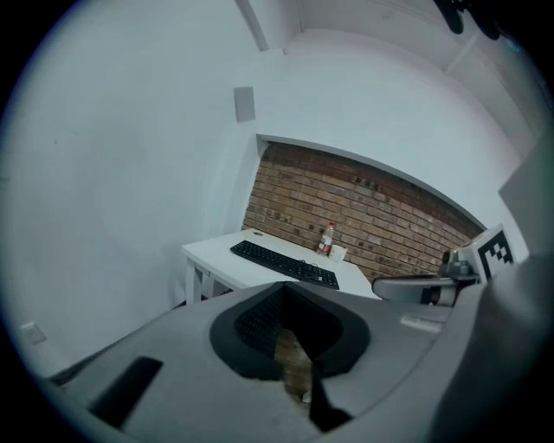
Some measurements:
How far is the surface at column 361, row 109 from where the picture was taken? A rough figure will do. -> 51 cm
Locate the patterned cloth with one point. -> I can't spot any patterned cloth.
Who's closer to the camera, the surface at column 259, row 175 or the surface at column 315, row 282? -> The surface at column 315, row 282
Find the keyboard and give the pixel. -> column 284, row 262
